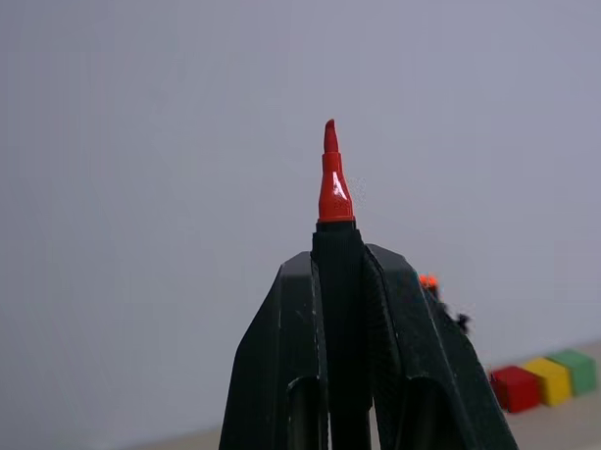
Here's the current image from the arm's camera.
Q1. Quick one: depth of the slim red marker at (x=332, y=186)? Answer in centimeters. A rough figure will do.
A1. 10 cm, roughly.

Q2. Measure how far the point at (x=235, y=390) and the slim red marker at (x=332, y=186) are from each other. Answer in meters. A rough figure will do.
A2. Around 0.05 m.

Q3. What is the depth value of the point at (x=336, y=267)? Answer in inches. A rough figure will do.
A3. About 4 in from the camera.

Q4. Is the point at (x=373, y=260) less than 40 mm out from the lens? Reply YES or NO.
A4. NO

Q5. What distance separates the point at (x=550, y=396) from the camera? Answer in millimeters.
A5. 457 mm from the camera.

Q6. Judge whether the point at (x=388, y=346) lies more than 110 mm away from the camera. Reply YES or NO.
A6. NO

